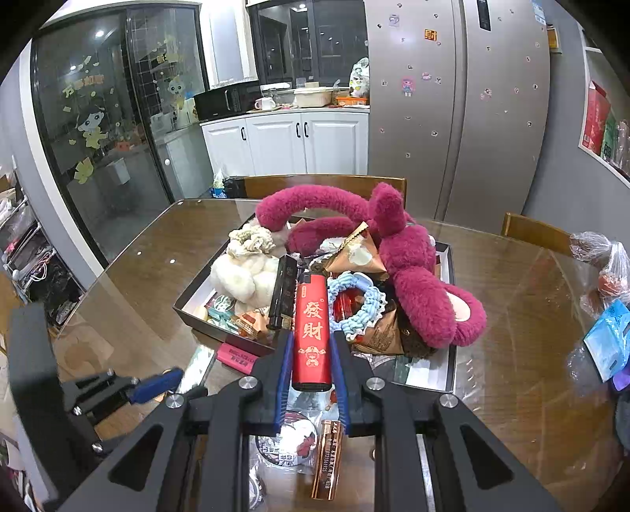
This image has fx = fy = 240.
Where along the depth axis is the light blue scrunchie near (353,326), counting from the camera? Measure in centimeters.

~19.8 centimeters

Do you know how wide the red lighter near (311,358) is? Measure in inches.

~0.7 inches

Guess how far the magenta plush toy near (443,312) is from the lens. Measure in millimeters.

~170 millimeters

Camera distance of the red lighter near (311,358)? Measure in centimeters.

~11.5 centimeters

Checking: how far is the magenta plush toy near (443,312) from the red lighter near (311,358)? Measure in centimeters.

~11.9 centimeters

